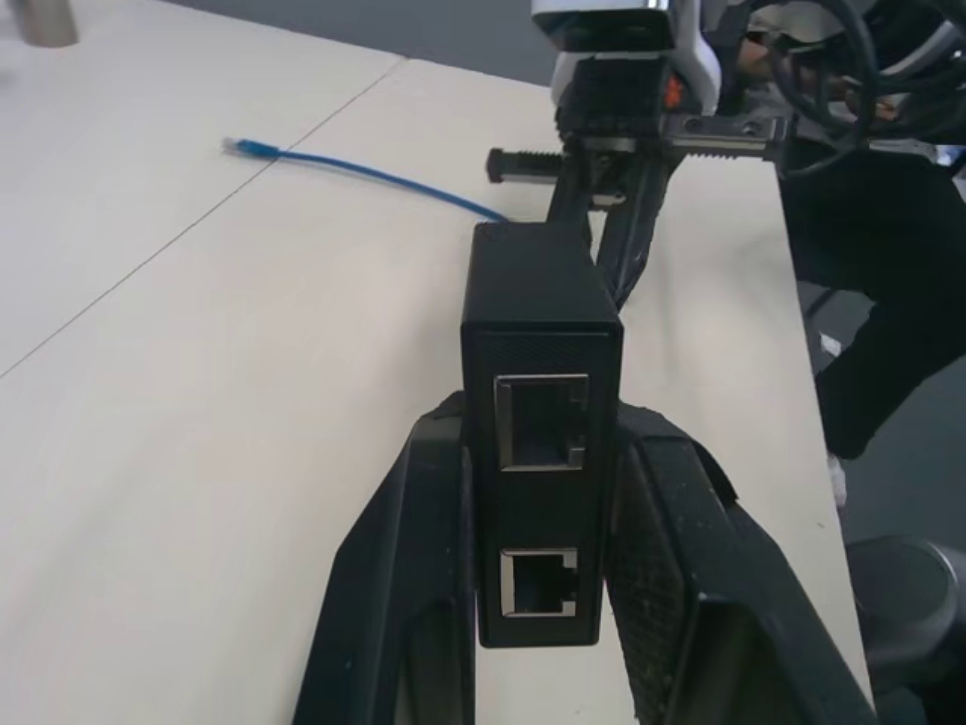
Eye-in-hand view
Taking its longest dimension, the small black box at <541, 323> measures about 71 mm.
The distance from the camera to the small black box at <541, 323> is 74 mm.
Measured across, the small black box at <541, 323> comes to 19 mm.
